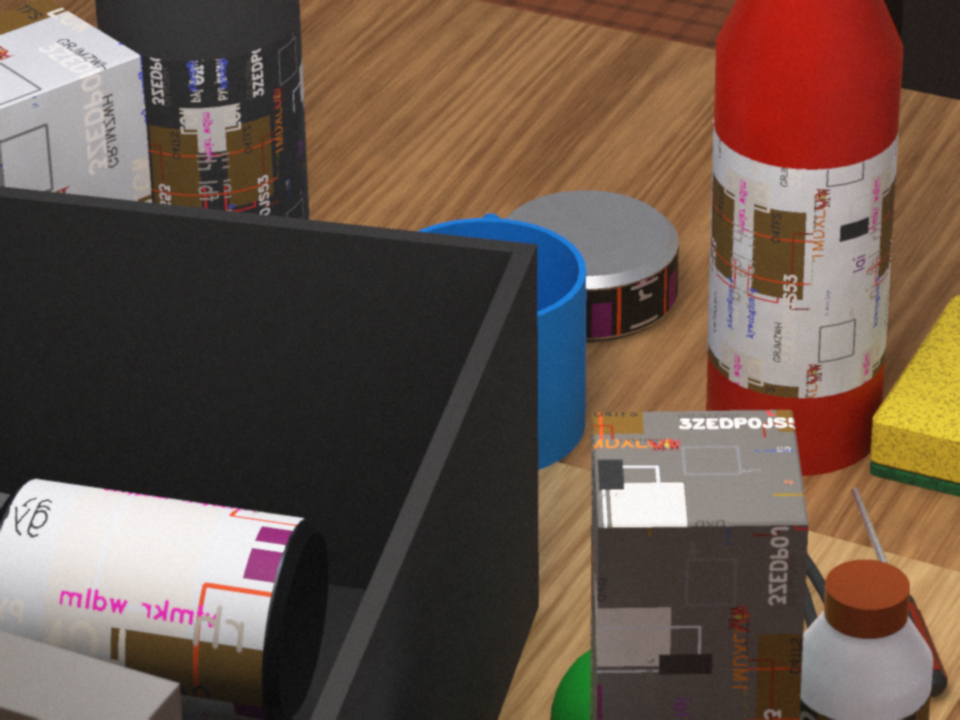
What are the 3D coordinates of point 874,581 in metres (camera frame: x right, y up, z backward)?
(0.140, -0.079, -1.235)

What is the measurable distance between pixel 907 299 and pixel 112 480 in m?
0.403

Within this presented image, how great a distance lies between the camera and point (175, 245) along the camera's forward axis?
1.340 metres

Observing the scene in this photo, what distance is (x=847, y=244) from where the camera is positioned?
4.675ft

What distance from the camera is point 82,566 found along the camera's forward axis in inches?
47.55

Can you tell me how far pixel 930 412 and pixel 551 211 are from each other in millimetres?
226

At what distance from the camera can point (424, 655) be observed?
1.193 m

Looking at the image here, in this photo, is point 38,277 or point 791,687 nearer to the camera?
point 791,687

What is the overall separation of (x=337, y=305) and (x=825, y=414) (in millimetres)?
243

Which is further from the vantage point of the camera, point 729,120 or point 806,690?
point 729,120

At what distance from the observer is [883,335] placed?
57.99 inches

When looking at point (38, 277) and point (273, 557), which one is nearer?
point (273, 557)

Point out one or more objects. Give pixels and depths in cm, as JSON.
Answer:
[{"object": "bottle", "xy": [865, 649], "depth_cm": 123.0}]

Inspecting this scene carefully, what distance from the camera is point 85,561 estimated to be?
120.8 centimetres

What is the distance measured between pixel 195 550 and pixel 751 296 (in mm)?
330

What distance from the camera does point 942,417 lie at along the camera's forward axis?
1.465m

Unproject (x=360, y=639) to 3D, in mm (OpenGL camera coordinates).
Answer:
(-38, -89, -1107)

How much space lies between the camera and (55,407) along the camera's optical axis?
1.395 m
